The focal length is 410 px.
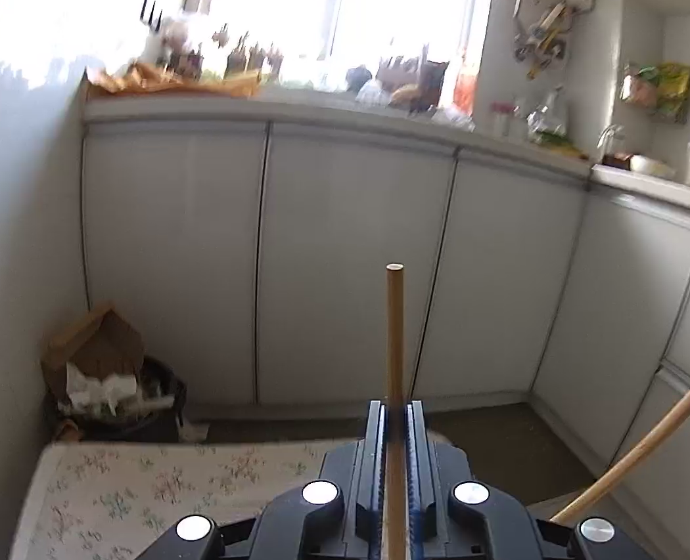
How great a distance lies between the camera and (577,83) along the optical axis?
49.27 inches

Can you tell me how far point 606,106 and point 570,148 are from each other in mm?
256

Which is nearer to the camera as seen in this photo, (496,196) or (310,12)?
(496,196)

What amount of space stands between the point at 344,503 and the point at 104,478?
0.479 m

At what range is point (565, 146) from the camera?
3.698ft

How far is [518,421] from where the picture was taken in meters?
1.078

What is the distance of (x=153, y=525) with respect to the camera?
1.152 feet

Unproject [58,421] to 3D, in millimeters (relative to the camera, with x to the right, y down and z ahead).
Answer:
(-481, 213, 512)

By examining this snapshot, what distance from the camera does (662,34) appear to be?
1.009m

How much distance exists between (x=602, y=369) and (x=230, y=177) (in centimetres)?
96.0

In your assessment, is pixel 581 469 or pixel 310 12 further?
pixel 310 12

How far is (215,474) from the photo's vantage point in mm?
440

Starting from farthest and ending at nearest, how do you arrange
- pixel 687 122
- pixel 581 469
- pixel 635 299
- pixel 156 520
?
pixel 687 122, pixel 581 469, pixel 635 299, pixel 156 520

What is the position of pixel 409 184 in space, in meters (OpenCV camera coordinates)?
(0.132, -0.204, 0.835)

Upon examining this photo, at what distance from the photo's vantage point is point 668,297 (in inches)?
25.80

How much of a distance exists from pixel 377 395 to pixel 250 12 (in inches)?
53.09

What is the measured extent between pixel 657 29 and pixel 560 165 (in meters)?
0.997

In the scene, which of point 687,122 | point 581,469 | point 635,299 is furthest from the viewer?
point 687,122

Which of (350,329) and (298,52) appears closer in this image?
(350,329)

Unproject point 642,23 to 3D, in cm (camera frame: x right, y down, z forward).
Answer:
(106.3, -102.9, 99.0)

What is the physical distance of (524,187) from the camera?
2.909 feet

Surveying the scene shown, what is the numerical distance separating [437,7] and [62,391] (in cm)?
166.3

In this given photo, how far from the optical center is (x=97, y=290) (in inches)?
30.45
